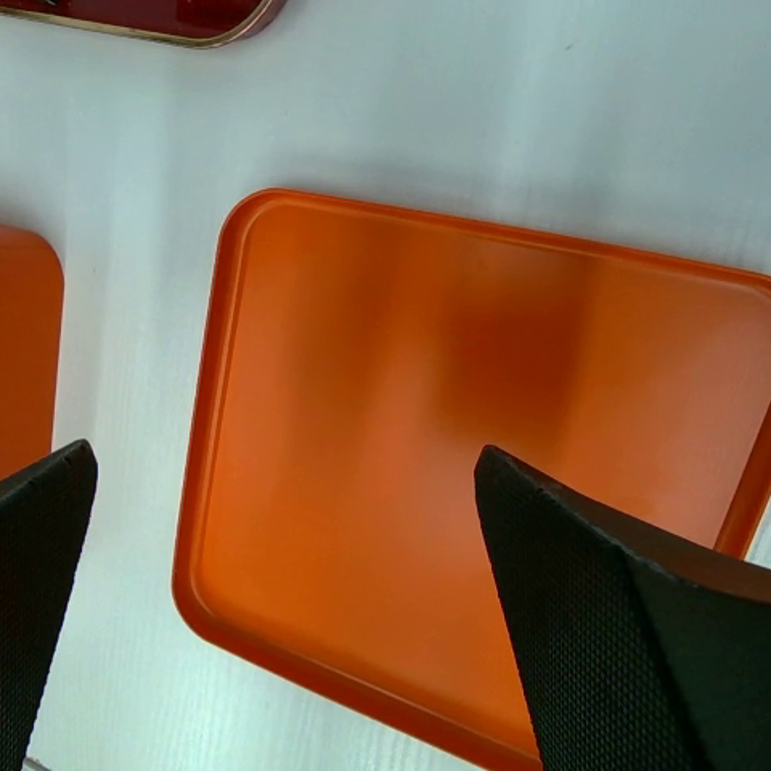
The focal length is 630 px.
the orange lid seen at x=386, y=341 side relative to gripper (left/right):
right
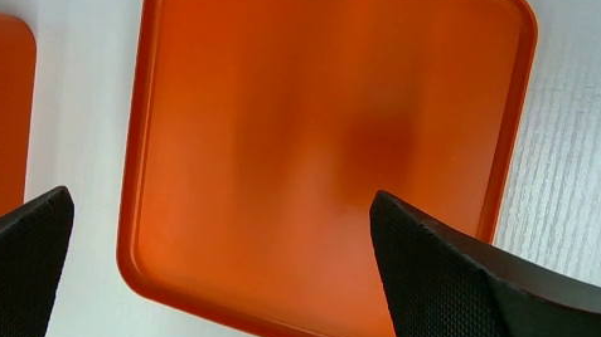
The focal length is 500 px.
the orange lid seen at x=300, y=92 side relative to gripper (left/right):
right
